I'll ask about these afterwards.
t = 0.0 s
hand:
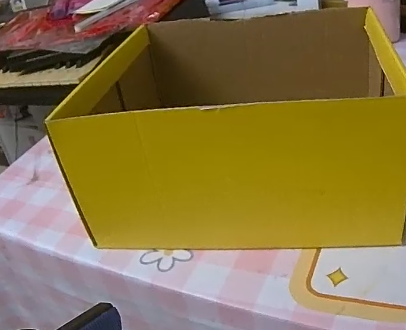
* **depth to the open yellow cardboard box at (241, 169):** 10.8 in
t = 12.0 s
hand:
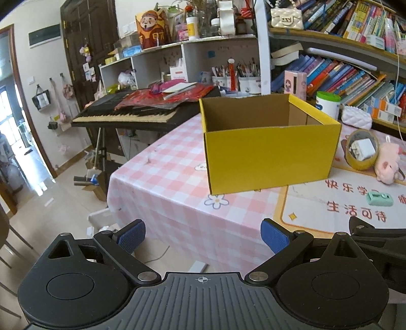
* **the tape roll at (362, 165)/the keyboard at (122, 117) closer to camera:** the tape roll
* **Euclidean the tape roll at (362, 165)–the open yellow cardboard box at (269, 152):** 9.5 in
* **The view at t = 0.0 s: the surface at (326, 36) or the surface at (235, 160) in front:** the surface at (235, 160)
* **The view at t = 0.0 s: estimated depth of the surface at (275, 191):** 11.0 in
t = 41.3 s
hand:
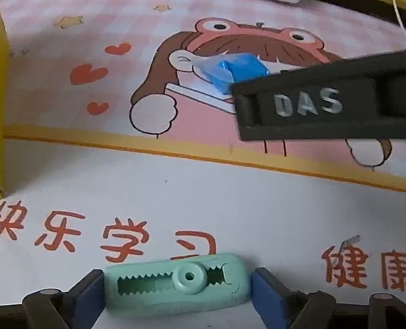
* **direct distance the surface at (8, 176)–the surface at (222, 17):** 11.2 in
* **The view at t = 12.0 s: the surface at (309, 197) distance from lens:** 11.4 in
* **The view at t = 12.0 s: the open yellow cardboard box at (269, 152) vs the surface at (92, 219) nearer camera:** the open yellow cardboard box at (269, 152)
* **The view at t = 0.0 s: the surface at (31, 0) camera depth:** 44.2 in
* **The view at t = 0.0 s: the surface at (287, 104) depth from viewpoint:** 9.6 in
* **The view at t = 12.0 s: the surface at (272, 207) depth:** 11.3 in
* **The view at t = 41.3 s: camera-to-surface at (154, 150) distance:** 8.6 in
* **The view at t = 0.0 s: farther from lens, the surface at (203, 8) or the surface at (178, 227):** the surface at (203, 8)
